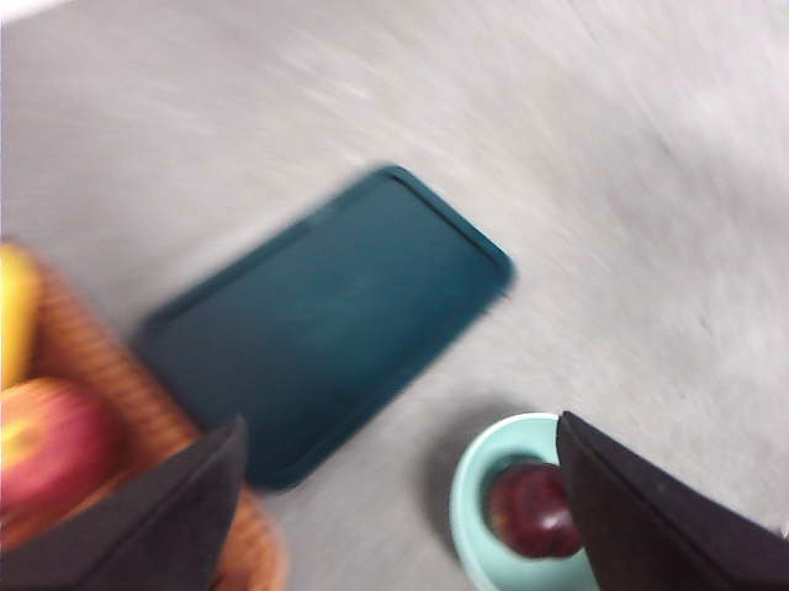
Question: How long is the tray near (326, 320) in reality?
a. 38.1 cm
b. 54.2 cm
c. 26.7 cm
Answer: c.

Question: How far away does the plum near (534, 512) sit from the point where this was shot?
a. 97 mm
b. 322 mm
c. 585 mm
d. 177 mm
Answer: b.

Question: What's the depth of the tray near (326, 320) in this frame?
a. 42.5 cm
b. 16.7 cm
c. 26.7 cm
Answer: a.

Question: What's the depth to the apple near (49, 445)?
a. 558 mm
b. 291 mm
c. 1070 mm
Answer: b.

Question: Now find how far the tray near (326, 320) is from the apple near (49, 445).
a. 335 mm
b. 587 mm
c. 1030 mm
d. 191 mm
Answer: d.

